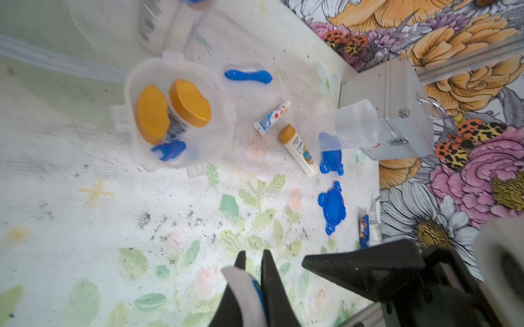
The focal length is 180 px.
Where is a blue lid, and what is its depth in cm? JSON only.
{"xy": [166, 151], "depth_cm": 16.4}
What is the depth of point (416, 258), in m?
0.13
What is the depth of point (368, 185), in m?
0.62
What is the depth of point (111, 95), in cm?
22.4
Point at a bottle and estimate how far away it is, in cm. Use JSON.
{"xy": [290, 138], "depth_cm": 37.8}
